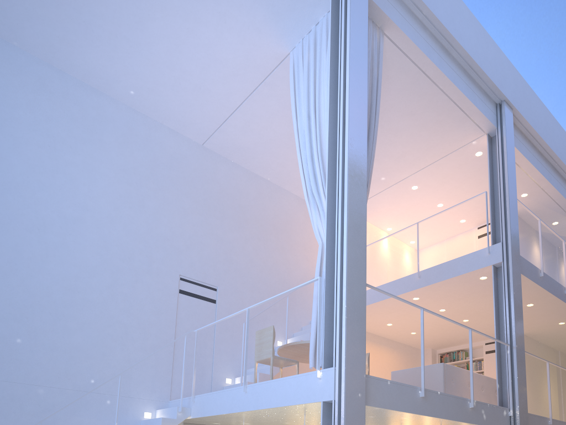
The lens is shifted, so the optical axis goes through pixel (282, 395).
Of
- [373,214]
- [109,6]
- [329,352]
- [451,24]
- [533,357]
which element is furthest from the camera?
[533,357]

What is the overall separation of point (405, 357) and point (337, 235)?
384 cm

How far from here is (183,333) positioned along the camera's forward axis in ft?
12.4

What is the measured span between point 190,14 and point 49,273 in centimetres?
191

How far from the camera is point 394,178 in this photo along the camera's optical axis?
14.6 ft

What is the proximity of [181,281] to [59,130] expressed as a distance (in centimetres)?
134

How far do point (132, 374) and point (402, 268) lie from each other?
3663 mm

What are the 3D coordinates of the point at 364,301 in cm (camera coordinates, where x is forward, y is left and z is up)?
(233, -42, 48)

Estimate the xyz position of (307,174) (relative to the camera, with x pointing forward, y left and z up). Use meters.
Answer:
(2.78, -0.15, 1.35)

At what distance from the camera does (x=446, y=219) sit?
5152 mm

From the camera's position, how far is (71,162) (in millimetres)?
3336

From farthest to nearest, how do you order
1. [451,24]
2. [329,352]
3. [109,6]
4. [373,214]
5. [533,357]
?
[533,357] → [373,214] → [451,24] → [109,6] → [329,352]

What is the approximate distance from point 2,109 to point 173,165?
1.25 metres

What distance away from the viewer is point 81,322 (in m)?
3.27

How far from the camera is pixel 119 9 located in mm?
2891

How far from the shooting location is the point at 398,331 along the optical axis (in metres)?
5.46

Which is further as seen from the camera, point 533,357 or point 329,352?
point 533,357

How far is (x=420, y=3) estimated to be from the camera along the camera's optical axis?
3002 millimetres

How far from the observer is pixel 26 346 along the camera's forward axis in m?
3.03

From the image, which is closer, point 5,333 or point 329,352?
point 329,352

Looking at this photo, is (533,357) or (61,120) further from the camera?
(533,357)

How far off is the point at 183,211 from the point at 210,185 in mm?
423

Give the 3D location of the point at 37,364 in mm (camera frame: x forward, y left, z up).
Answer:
(3058, 1648, 206)
